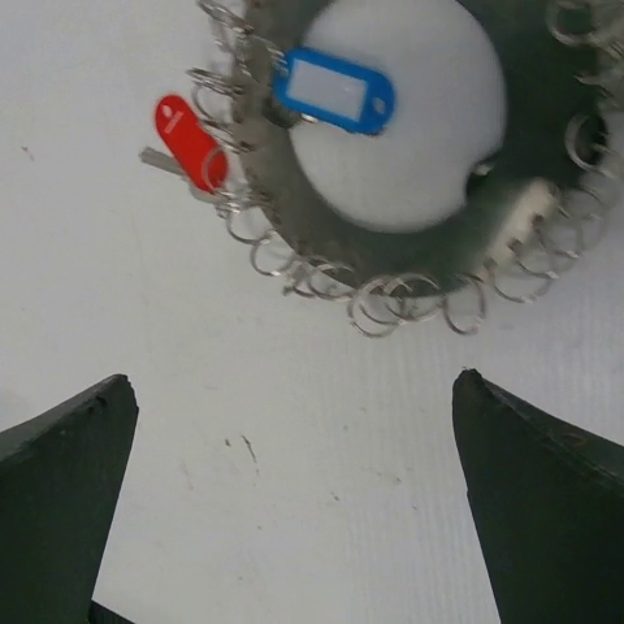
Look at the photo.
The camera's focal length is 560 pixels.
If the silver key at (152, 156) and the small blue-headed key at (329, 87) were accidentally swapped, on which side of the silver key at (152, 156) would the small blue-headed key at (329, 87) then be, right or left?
left

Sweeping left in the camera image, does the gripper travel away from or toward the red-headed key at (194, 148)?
toward

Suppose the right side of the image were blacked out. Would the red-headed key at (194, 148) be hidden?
no

